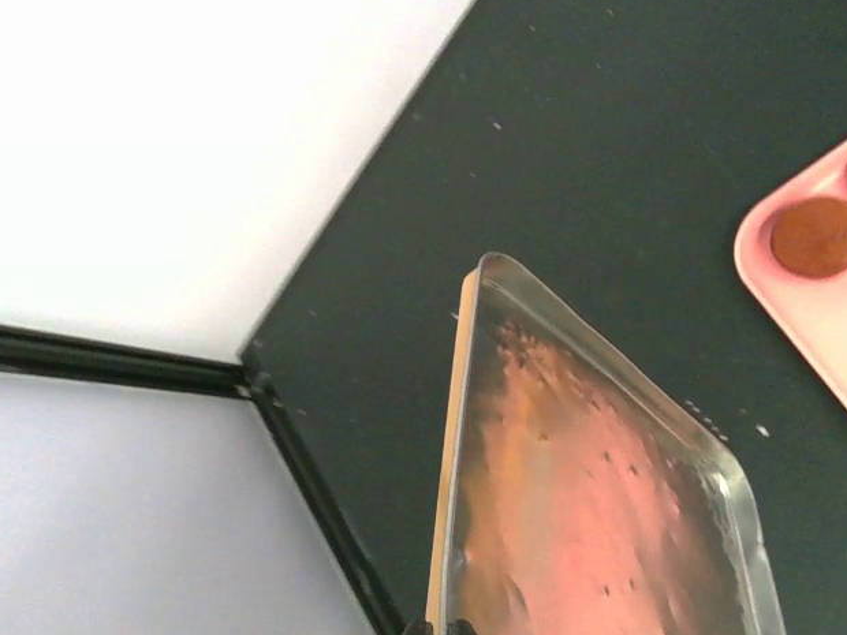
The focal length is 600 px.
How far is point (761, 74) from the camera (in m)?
0.36
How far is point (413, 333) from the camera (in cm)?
49.3
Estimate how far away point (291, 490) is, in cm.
60.0
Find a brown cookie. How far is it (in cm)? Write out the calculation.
Position in the image: (821, 234)
Endpoints: (820, 197), (820, 277)
Span in pixels = 277 - 197 = 80 px
Real span: about 4.4 cm
Depth = focal length * real span / span in pixels = 600 * 4.4 / 80 = 33.0 cm
